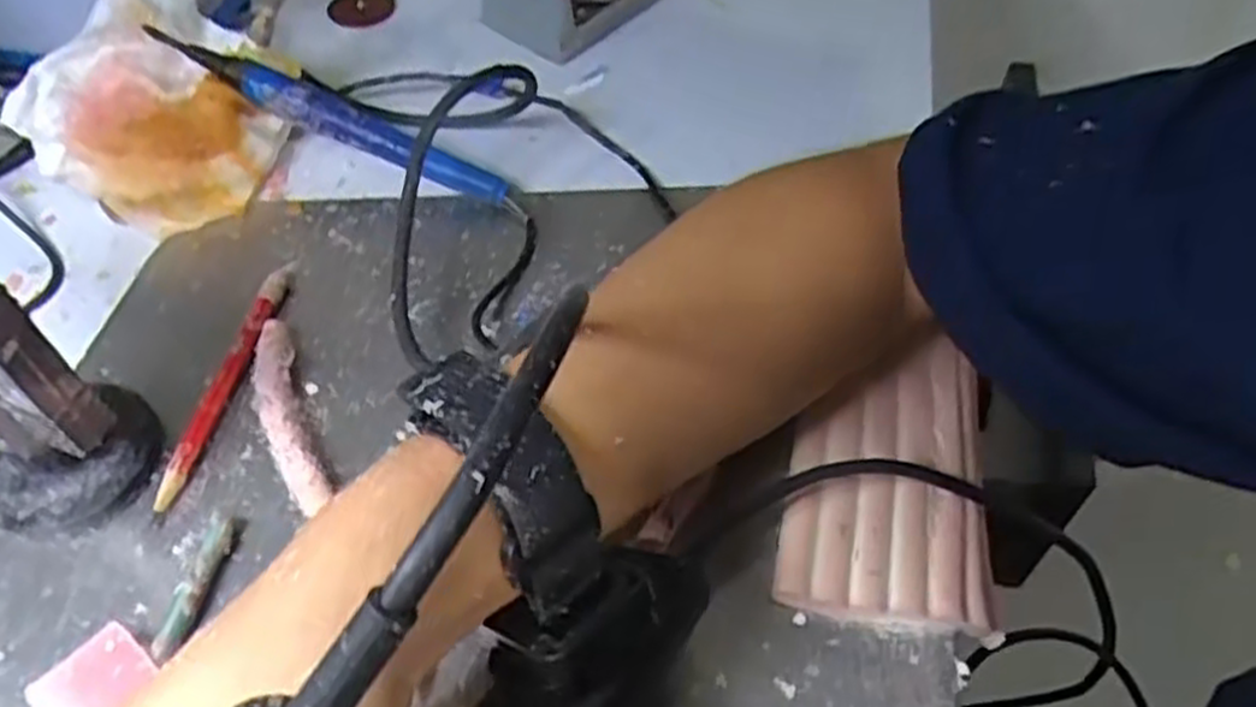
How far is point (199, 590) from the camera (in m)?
0.29
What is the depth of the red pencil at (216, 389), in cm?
34.9
